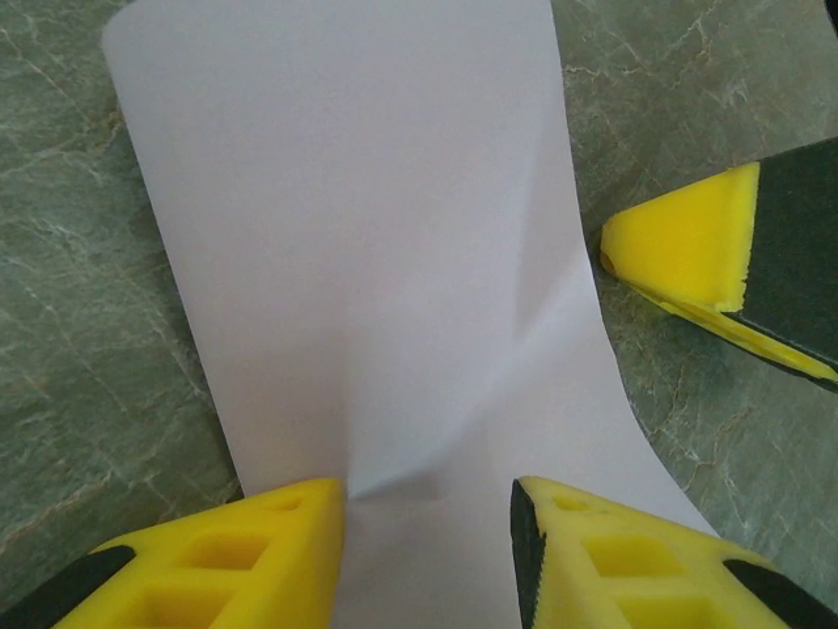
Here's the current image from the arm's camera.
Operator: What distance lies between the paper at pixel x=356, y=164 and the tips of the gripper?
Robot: Around 0.07 meters to the paper at pixel x=356, y=164.
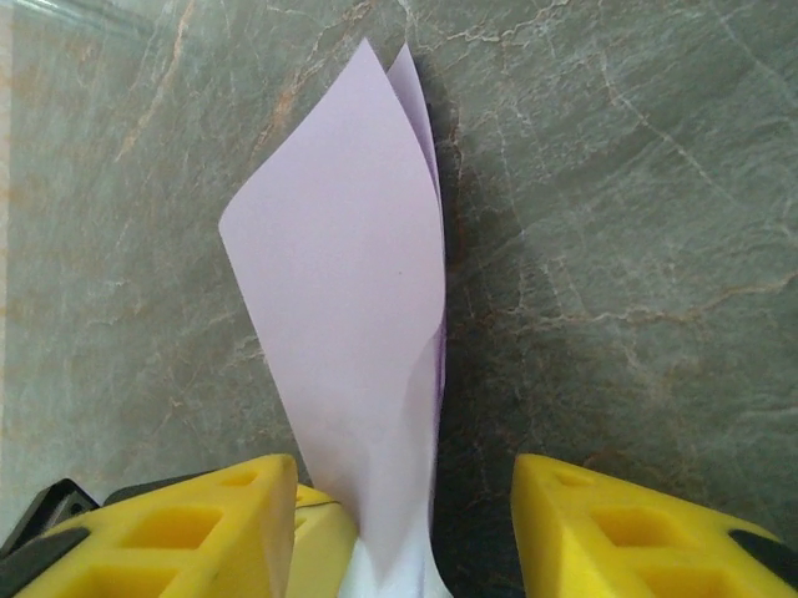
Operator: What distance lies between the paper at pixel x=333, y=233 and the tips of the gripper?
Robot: Around 0.09 meters to the paper at pixel x=333, y=233.
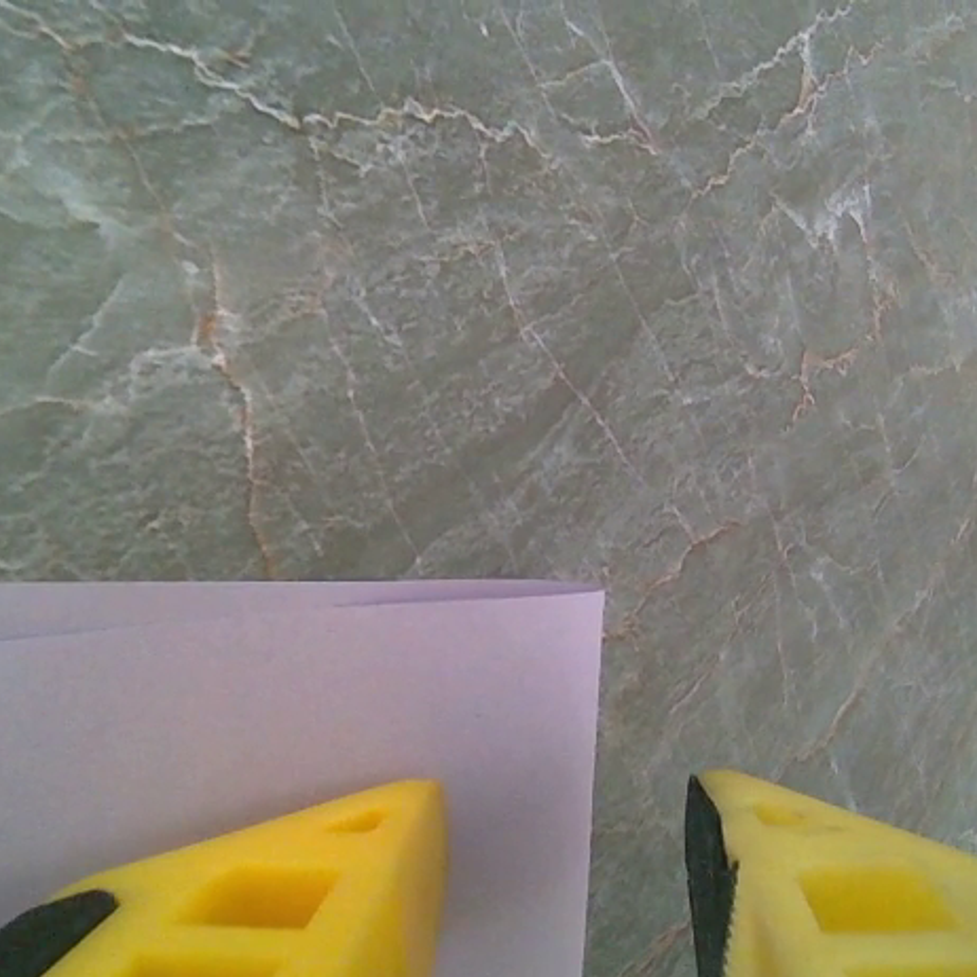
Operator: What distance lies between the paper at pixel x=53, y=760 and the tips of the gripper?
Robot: Around 0.05 meters to the paper at pixel x=53, y=760.
